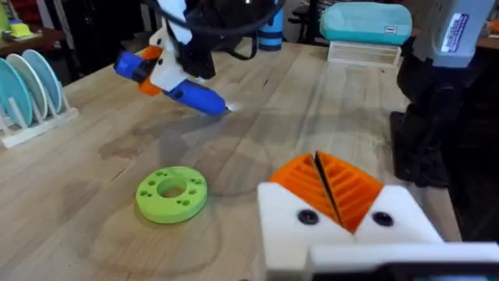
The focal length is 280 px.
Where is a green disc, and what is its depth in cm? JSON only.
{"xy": [172, 191], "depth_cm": 38.0}
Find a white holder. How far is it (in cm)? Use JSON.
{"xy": [18, 133], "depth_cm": 46.7}
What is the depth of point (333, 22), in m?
0.76
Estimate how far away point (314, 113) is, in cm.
57.0
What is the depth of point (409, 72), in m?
0.40
